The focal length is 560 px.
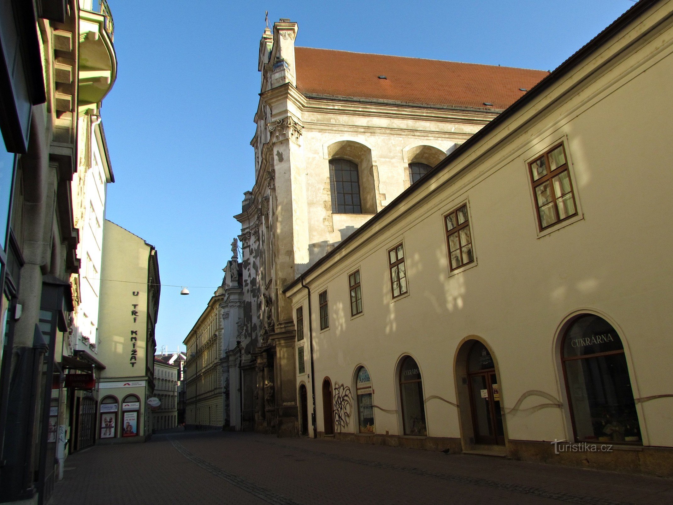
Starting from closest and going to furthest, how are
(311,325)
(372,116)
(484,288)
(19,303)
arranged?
(19,303) < (484,288) < (311,325) < (372,116)

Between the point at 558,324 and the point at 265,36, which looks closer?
the point at 558,324

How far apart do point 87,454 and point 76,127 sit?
63.2 feet

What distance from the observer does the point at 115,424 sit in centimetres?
3136

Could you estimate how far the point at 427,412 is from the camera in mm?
14441

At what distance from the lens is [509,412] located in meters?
11.2

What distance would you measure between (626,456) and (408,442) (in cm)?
755

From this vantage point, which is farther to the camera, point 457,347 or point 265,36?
point 265,36

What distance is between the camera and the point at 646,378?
8234mm

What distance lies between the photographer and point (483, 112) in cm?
3476

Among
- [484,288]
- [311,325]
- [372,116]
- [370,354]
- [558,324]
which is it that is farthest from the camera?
[372,116]

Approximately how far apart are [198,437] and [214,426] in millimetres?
22538

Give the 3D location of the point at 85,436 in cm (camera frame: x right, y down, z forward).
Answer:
(-1243, 910, 2775)

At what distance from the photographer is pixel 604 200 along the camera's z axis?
29.9 feet

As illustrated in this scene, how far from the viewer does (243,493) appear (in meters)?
9.56

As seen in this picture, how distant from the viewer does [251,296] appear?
44614mm

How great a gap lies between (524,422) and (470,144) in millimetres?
6010

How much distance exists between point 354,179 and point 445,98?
8493mm

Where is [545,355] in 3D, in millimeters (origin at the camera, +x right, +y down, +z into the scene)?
(3821, 1887, 10264)

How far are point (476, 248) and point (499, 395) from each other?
321cm

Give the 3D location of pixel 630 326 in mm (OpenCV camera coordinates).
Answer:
(4450, 1124, 8507)

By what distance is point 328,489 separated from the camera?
9344mm

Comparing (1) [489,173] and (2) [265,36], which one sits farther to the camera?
(2) [265,36]
